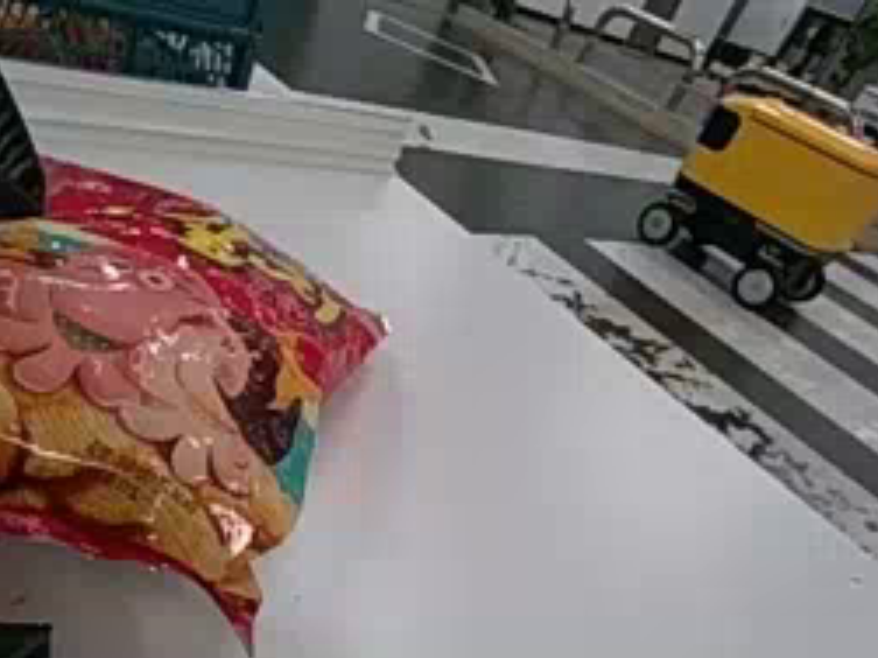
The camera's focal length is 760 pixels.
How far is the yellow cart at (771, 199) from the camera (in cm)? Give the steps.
True size ~ 73.8 cm
Edge pixels: (697, 148), (843, 250)
Size in the image = sqrt((843 - 697)**2 + (250 - 148)**2) = 178 px
Distance = focal length * true size / size in the image = 760 * 73.8 / 178 = 315.1 cm
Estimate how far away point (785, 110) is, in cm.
322.2
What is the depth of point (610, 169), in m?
4.538
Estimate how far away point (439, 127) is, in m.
4.030
